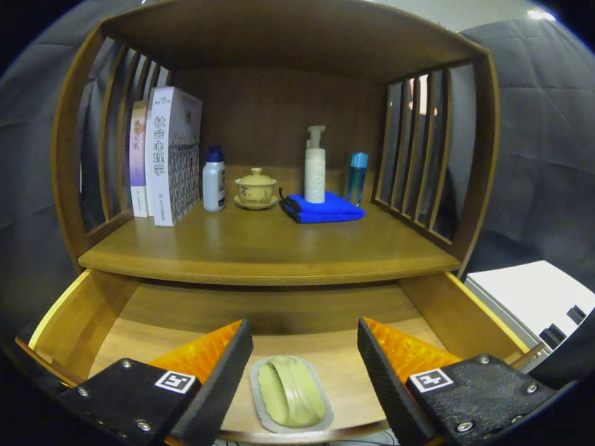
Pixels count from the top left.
### I'd like to know which is nearer the camera: pixel (450, 348) or the blue cloth at (323, 208).
Pixel (450, 348) is closer to the camera.

### how far away is pixel (404, 81) from the blue cloth at (323, 208)
Just about 38.0cm.

### From the camera's point of view, is the bench at (267, 249) more than 50cm away?
No

### Would pixel (404, 81) be more than 28cm from the camera in this shot?
Yes

### Depth to pixel (387, 298), please.
I'd estimate 38.3cm.

### How far away does pixel (291, 299) sit from the point where this was shot?
Approximately 37.7cm.

